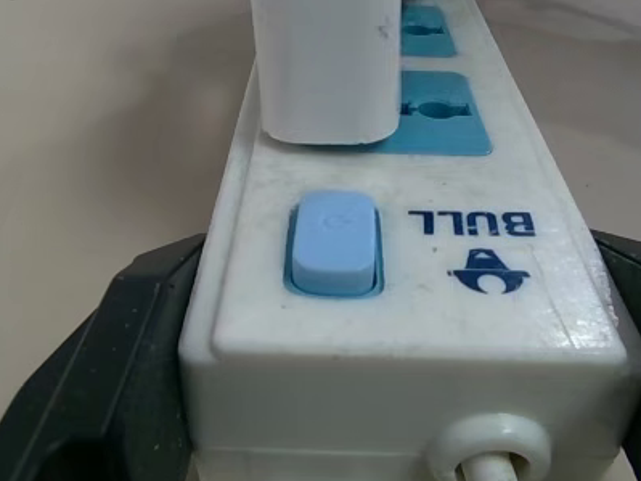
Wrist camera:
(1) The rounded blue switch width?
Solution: A gripper closing on the rounded blue switch needs an opening of about 0.011 m.
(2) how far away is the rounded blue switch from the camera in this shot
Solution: Seen from the camera, the rounded blue switch lies at a depth of 0.087 m.
